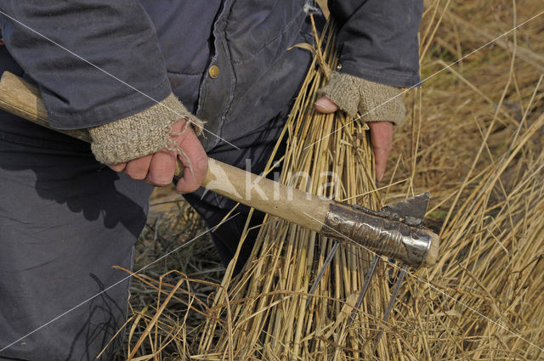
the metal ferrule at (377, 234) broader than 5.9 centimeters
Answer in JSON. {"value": false}
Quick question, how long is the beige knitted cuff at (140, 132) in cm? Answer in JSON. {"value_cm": 11.0}
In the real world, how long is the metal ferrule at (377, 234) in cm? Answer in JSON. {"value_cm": 11.7}
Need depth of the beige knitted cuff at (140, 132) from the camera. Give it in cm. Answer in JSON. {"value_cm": 78.3}
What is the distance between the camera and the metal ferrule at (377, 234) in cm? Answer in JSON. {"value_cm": 80.8}
